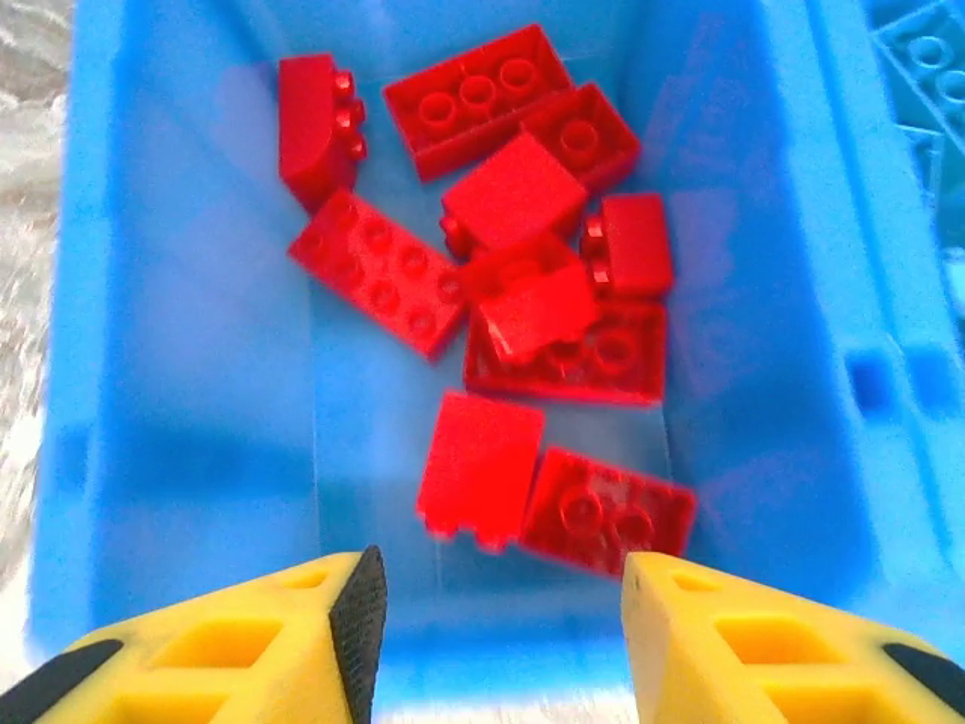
forward distance from fingertips along the tool axis to the red lego at (457,109)	16.3 cm.
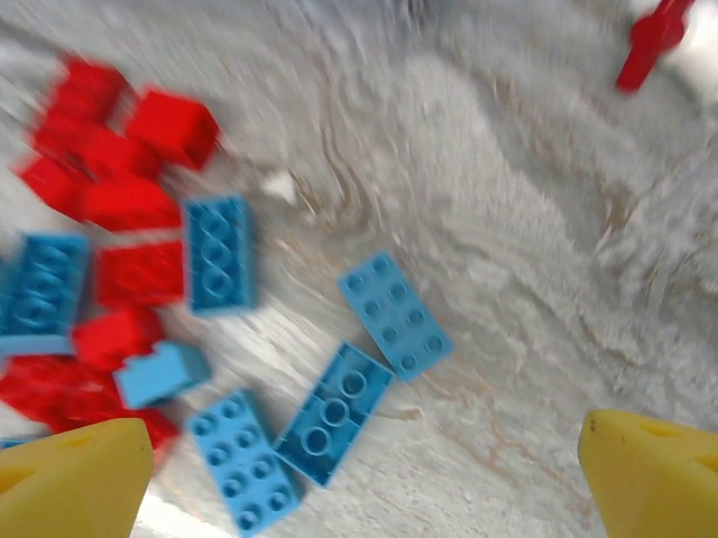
forward distance from fingertips along the tool axis to the light blue brick at (153,378)	9.9 cm.
